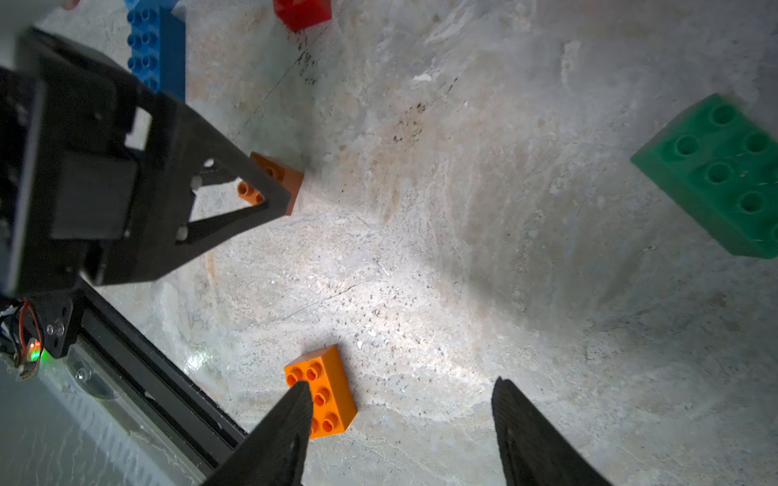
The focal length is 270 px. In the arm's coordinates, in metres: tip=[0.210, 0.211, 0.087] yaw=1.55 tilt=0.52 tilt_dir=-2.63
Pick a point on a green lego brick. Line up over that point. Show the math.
Green lego brick: pixel (709, 159)
Spot straight below the gripper: (431, 322)
Error right in the picture ~ 0.123 m
Error up in the picture ~ 0.084 m
Picture right, in the arm's axes = (cos(yaw), sin(yaw)) = (cos(1.55), sin(1.55)) = (0.021, 1.000)
Picture up, in the arm's axes = (-sin(yaw), cos(yaw)) = (-1.000, 0.021)
Move = error right * picture right + error up * picture up = 0.123 * (0.021, 1.000) + 0.084 * (-1.000, 0.021) = (-0.081, 0.125) m
New position = tip + move = (0.210, 0.211) + (-0.081, 0.125) = (0.129, 0.336) m
Distance to move = sqrt((-0.081)**2 + 0.125**2) = 0.149 m
Lined up already (within 0.02 m)? 0.149 >= 0.02, so no
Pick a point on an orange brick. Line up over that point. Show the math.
Orange brick: pixel (317, 367)
Spot straight below the gripper: (431, 322)
Error right in the picture ~ -0.071 m
Error up in the picture ~ -0.029 m
Picture right, in the arm's axes = (cos(yaw), sin(yaw)) = (cos(1.55), sin(1.55)) = (0.021, 1.000)
Picture up, in the arm's axes = (-sin(yaw), cos(yaw)) = (-1.000, 0.021)
Move = error right * picture right + error up * picture up = -0.071 * (0.021, 1.000) + (-0.029) * (-1.000, 0.021) = (0.028, -0.072) m
New position = tip + move = (0.210, 0.211) + (0.028, -0.072) = (0.238, 0.139) m
Distance to move = sqrt(0.028**2 + (-0.072)**2) = 0.077 m
Lined up already (within 0.02 m)? 0.077 >= 0.02, so no
